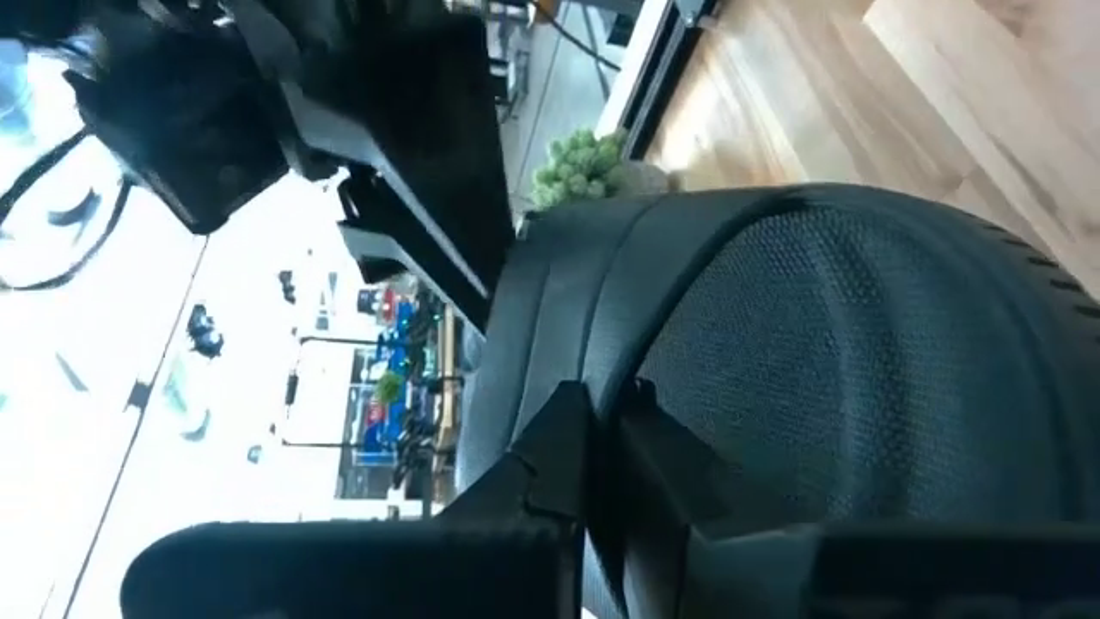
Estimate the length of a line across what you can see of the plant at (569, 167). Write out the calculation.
Real size: about 9.2 cm
Endpoints: (535, 174), (621, 158)
Size in the image = sqrt((621 - 535)^2 + (174 - 158)^2) = 87 px
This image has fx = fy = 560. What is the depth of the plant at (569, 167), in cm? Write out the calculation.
Depth = focal length * real size / size in the image = 560 * 9.2 / 87 = 59.2 cm
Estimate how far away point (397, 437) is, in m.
3.893
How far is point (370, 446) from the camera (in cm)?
389.3
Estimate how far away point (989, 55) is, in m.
0.281
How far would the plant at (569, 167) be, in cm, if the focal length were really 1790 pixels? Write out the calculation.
Depth = focal length * real size / size in the image = 1790 * 9.2 / 87 = 189.3 cm
